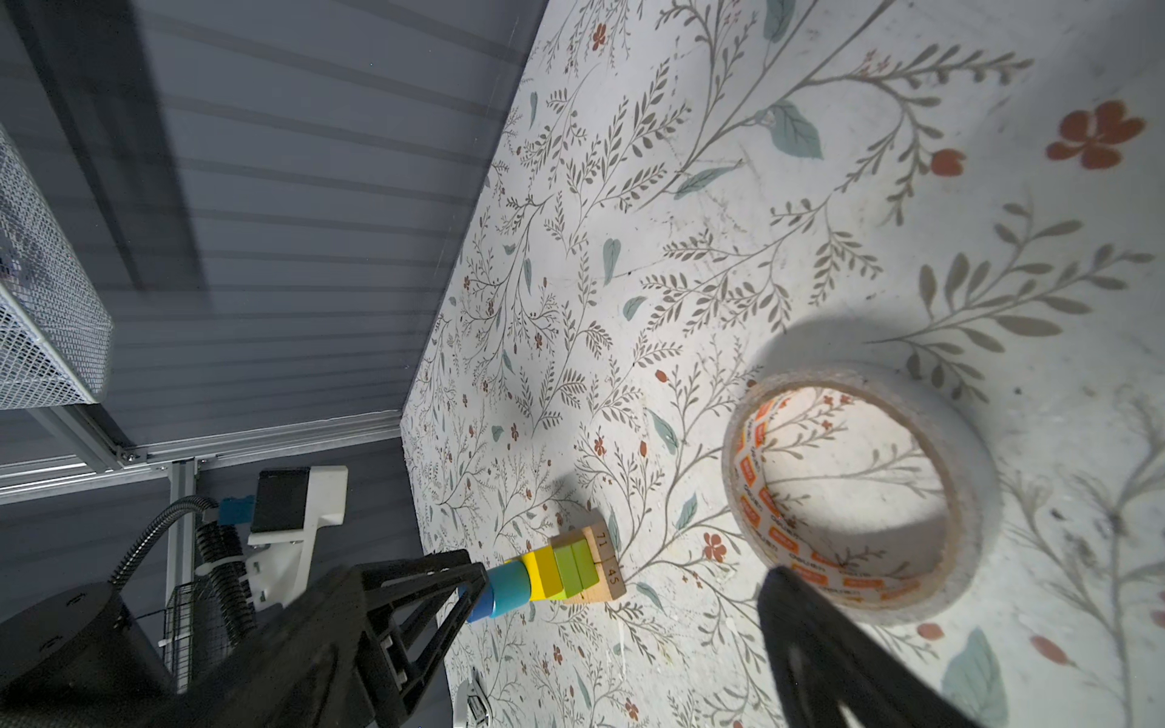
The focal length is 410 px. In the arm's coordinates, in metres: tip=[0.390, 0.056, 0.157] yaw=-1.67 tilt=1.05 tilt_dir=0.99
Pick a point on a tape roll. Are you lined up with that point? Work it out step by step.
Tape roll: at (895, 486)
Going straight down, the gripper lands at: (843, 470)
Offset right in the picture ≈ 0.018 m
Offset up in the picture ≈ -0.001 m
Picture right, in the arm's axes = (cos(yaw), sin(yaw)) = (cos(-1.67), sin(-1.67)) = (-0.099, -0.995)
Picture up, in the arm's axes = (-sin(yaw), cos(yaw)) = (0.995, -0.099)
Move = offset right × picture right + offset up × picture up = 0.018 × (-0.099, -0.995) + (-0.001) × (0.995, -0.099) = (-0.003, -0.018) m
Goal = tip + move = (0.390, 0.056) + (-0.003, -0.018) = (0.387, 0.038) m
Distance to move = √((-0.003)² + (-0.018)²) = 0.018 m
Lined up (within 0.02 m)? 0.018 < 0.02, so yes
